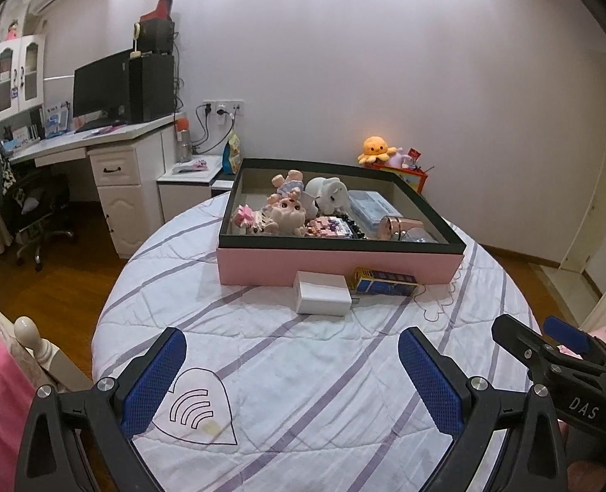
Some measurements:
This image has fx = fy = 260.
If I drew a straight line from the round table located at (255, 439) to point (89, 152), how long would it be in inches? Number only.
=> 52.7
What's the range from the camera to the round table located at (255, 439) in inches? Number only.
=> 5.2
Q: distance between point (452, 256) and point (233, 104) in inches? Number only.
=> 55.4
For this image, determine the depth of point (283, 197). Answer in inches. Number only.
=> 11.8
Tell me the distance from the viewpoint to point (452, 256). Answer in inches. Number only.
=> 10.6
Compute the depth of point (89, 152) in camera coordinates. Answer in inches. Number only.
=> 33.2
